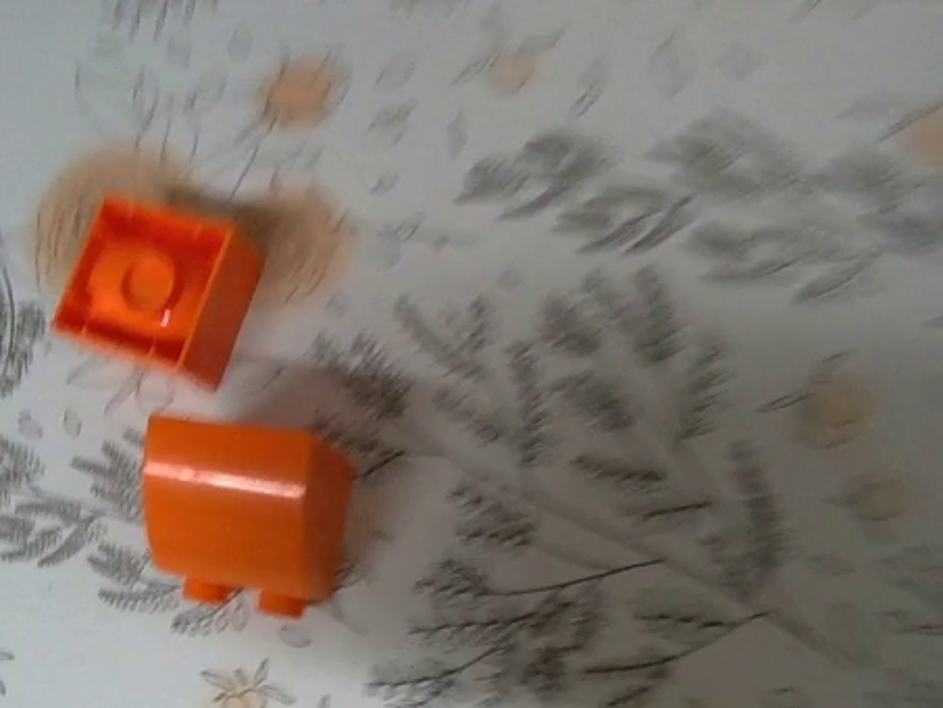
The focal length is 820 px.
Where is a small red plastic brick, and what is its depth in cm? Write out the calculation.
Location: (165, 280)
Edge pixels: (81, 254), (245, 313)
Apparent size = sqrt((245 - 81)**2 + (313 - 254)**2) = 174 px
Real size ~ 3.6 cm
Distance = focal length * real size / apparent size = 820 * 3.6 / 174 = 17.0 cm
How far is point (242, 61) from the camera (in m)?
0.193
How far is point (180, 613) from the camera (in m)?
0.172
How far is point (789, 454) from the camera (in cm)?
15.7
